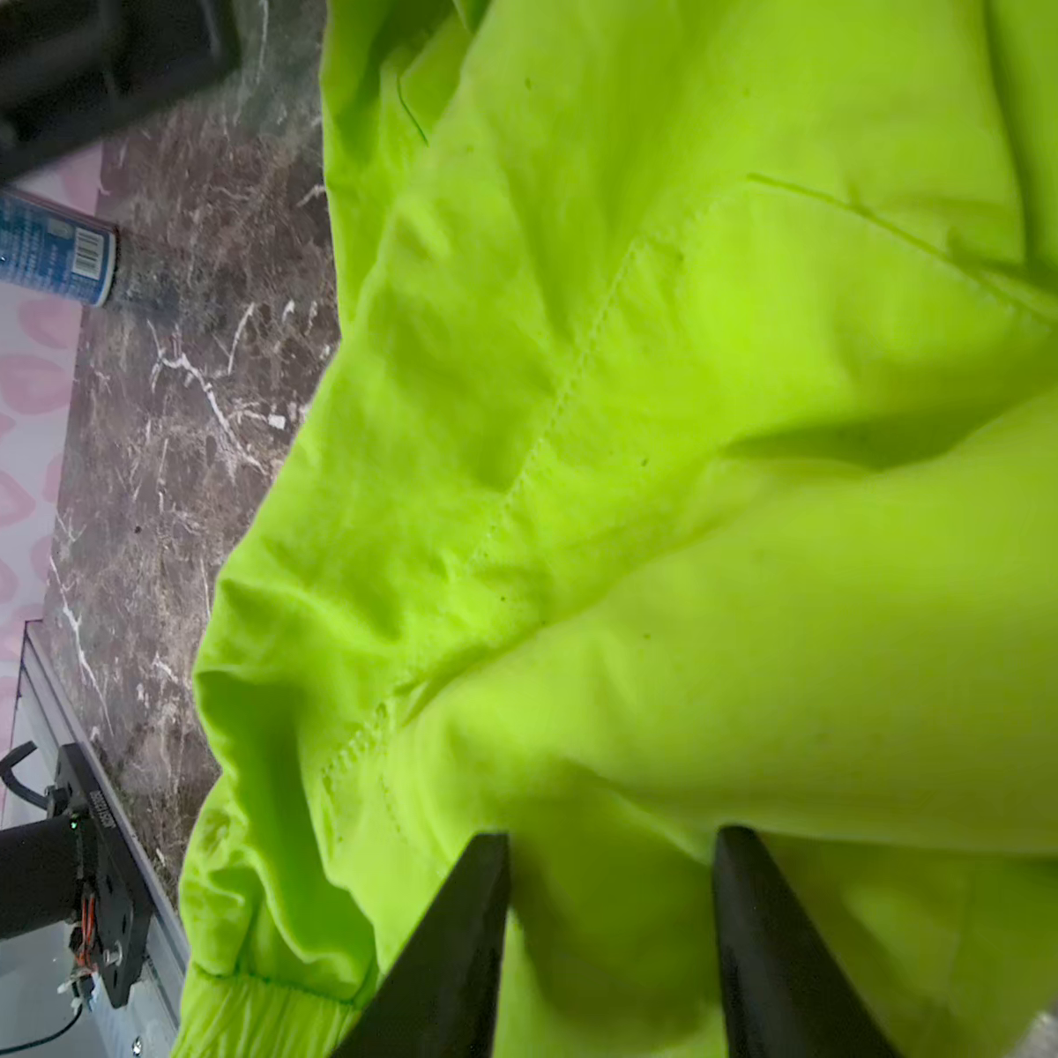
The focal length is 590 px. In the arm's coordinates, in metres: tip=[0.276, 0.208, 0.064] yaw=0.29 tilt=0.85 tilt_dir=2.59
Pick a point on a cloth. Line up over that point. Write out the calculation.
Cloth: at (681, 504)
Spot straight below the gripper: (607, 868)
Offset right in the picture ≈ -0.001 m
Offset up in the picture ≈ 0.059 m
Picture right, in the arm's axes = (cos(yaw), sin(yaw)) = (cos(0.29), sin(0.29)) = (0.958, 0.286)
Picture up, in the arm's axes = (-sin(yaw), cos(yaw)) = (-0.286, 0.958)
Move = offset right × picture right + offset up × picture up = -0.001 × (0.958, 0.286) + 0.059 × (-0.286, 0.958) = (-0.018, 0.056) m
Target = tip + move = (0.276, 0.208) + (-0.018, 0.056) = (0.258, 0.264) m
Length of the move = √((-0.018)² + 0.056²) = 0.059 m
Lined up already (within 0.02 m)? 0.059 ≥ 0.02, so no
